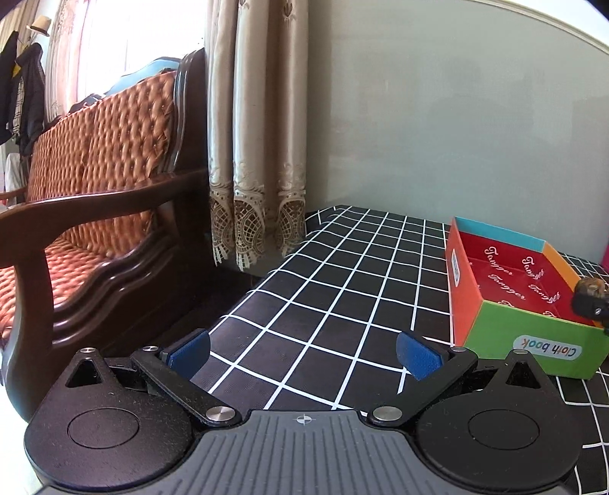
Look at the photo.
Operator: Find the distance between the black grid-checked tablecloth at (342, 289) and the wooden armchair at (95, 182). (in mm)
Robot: 856
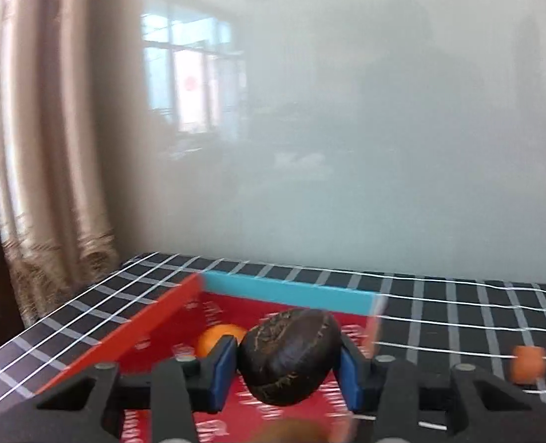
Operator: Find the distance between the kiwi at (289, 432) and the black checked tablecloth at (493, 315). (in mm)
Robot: 277
